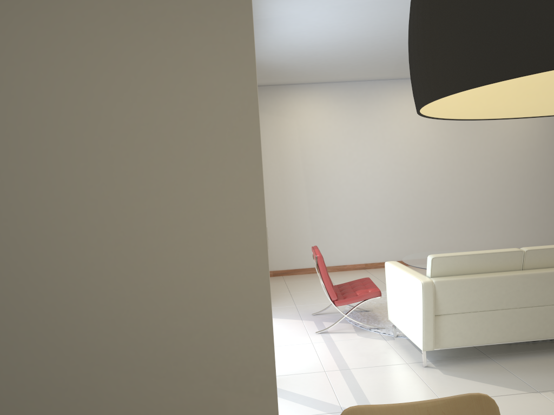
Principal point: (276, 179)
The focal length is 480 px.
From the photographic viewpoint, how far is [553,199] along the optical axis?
8359mm

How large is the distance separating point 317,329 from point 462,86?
4.84 m

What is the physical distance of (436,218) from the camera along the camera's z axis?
26.9ft

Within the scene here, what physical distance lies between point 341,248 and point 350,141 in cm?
181

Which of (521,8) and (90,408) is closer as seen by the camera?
(521,8)

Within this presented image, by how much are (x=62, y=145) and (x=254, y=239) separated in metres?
0.93

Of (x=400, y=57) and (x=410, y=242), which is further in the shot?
(x=410, y=242)

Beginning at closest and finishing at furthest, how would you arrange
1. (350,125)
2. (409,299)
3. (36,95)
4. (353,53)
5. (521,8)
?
(521,8), (36,95), (409,299), (353,53), (350,125)

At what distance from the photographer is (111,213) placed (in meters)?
2.09

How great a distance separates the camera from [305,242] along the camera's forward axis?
8025 millimetres

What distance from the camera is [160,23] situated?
211 centimetres

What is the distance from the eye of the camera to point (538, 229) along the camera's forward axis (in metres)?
8.34

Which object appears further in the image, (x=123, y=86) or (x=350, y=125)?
(x=350, y=125)

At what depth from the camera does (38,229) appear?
2.07 meters

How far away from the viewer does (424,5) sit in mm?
613

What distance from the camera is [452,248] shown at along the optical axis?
27.0ft

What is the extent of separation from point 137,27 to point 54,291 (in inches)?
47.4

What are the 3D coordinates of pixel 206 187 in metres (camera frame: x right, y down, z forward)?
(-0.31, 0.04, 2.13)

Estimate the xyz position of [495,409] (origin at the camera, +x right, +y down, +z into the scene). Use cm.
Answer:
(68, 72, 149)

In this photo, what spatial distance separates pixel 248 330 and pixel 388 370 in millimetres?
2237

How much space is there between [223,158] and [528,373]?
10.2 ft

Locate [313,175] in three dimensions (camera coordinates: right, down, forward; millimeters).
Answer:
(613, -66, 8038)

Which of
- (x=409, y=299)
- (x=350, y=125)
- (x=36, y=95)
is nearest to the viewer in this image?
(x=36, y=95)
